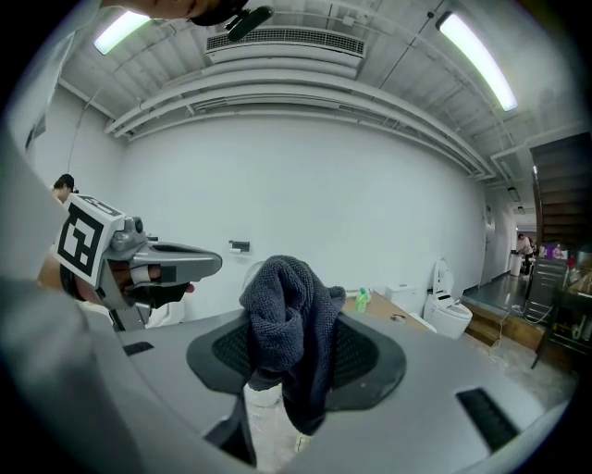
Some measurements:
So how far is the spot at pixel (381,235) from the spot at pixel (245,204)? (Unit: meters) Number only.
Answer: 1.37
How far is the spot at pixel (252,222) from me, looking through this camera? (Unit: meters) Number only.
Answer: 1.23
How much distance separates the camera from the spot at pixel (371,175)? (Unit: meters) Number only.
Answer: 1.29
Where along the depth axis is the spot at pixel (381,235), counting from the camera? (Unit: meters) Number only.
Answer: 1.31
